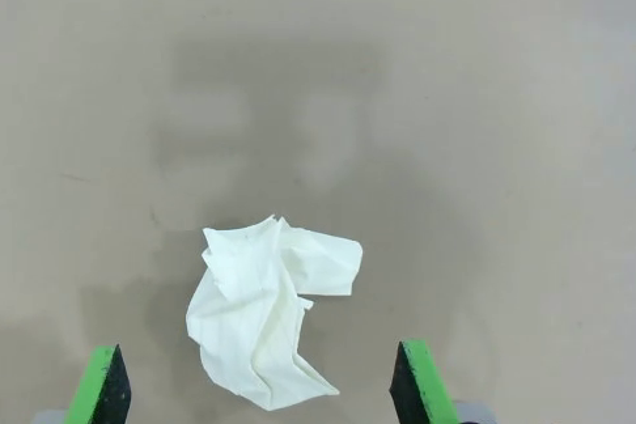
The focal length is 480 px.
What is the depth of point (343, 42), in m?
0.170
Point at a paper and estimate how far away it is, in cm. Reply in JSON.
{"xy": [246, 308], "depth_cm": 15.7}
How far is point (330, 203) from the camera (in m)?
0.181
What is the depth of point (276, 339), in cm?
15.7
